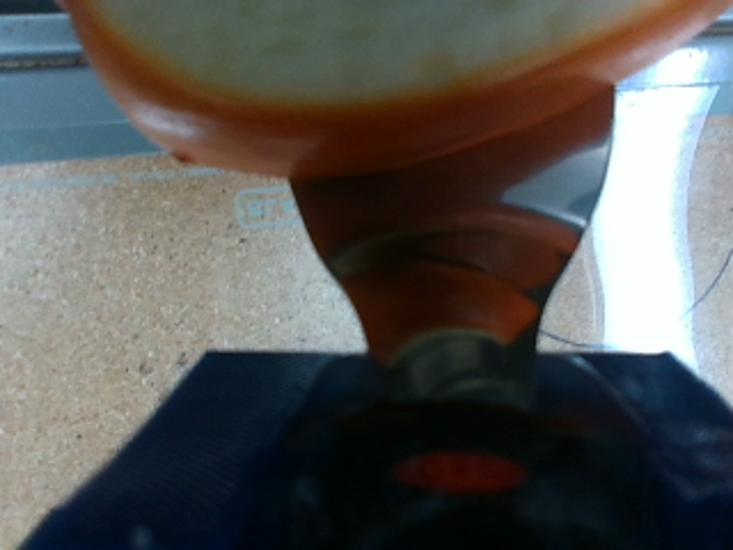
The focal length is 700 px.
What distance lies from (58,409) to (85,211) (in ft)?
0.237

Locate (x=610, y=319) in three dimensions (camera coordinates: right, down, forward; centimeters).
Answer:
(9.6, 1.9, 29.2)

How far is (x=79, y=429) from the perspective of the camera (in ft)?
0.841

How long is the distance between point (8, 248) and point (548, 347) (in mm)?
205

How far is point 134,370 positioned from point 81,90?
0.120 metres

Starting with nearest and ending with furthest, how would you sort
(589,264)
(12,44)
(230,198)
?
1. (12,44)
2. (230,198)
3. (589,264)

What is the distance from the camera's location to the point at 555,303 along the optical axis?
285mm

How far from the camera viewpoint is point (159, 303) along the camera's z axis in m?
0.253

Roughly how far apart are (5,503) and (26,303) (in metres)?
0.076

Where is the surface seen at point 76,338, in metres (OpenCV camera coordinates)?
(-0.107, 0.023, 0.250)

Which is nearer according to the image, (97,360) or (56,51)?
(56,51)

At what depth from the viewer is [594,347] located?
293 mm

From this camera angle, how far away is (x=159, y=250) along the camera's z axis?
0.249 m

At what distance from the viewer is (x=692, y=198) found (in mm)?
288

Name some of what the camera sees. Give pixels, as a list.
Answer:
- toast [367, 69]

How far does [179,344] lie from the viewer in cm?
25.8

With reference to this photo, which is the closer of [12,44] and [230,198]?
[12,44]

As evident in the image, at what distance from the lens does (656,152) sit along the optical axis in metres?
0.280
